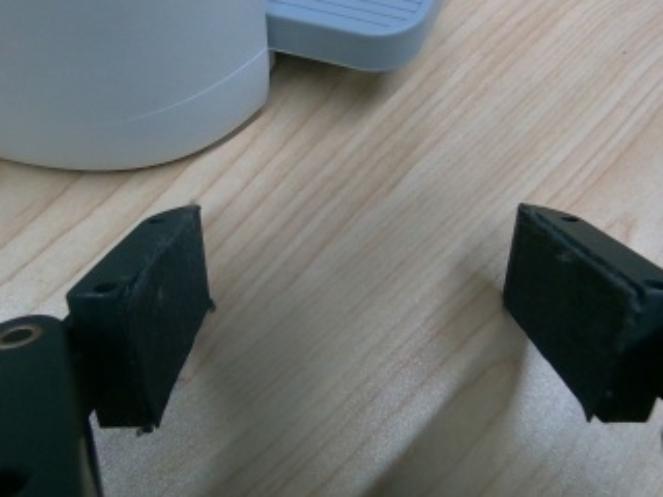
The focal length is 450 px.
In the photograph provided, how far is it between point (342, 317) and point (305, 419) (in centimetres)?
2.3

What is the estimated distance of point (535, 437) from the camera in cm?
9.2

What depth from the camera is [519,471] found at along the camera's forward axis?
3.52 inches

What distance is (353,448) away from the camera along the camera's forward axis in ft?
0.30

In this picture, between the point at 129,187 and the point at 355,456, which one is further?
the point at 129,187

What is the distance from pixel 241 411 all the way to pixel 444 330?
0.156 feet

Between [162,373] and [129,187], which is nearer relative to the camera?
[162,373]

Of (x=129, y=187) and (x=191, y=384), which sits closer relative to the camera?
(x=191, y=384)

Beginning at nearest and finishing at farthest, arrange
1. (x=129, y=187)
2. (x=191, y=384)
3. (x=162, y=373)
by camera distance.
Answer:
(x=162, y=373) → (x=191, y=384) → (x=129, y=187)

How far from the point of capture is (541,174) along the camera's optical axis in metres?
0.12

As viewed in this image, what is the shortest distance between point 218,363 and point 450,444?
51 mm

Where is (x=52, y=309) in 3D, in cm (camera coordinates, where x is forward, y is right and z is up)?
(10.1, -6.4, -1.4)

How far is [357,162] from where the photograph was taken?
121 millimetres

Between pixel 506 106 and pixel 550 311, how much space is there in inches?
3.01

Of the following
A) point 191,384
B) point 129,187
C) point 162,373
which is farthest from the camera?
point 129,187

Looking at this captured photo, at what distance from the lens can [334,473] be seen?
3.49 inches

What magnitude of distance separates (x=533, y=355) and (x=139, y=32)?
0.10 m

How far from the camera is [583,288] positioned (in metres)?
0.07

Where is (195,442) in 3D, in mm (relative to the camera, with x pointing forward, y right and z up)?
(90, -28, -39)

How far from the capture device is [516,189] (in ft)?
0.39

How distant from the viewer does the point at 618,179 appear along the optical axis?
0.396 feet

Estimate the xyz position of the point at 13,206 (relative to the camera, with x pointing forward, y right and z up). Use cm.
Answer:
(11.3, -8.1, 1.1)

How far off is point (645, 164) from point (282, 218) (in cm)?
10.0
